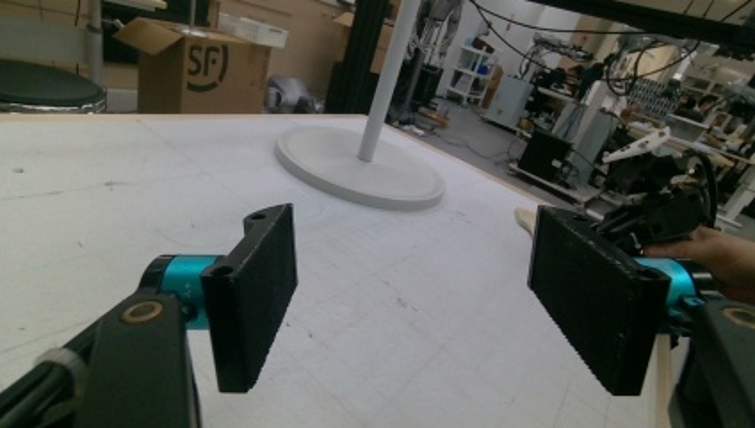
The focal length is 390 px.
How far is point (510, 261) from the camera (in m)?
0.37
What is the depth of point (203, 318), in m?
0.08
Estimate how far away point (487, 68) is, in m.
4.53
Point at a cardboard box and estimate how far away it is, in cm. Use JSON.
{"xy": [203, 74], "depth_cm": 165.4}
